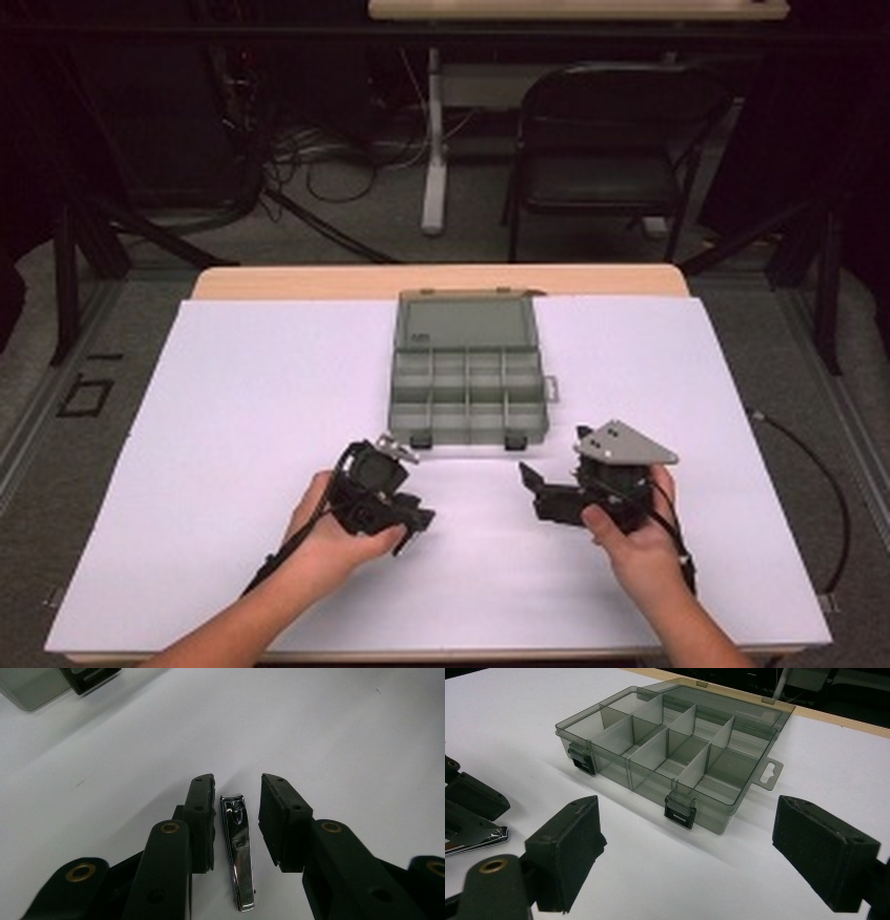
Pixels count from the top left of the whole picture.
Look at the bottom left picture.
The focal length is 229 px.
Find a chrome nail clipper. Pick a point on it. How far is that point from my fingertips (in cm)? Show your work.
Where the fingertips would meet: pixel (242, 797), depth ≈ 11.2 cm
Chrome nail clipper: pixel (239, 852), depth ≈ 11.4 cm
Ahead = object depth - fingertip depth = 11.4 - 11.2 = 0.2 cm
Right of the fingertips ≈ -0.2 cm
Down from the fingertips ≈ 2.7 cm
Total distance = sqrt(ahead^2 + right^2 + down^2) = sqrt(0.2^2 + (-0.2)^2 + 2.7^2) = 2.7 cm
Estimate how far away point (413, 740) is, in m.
0.162
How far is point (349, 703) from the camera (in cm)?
15.7
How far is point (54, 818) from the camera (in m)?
0.105
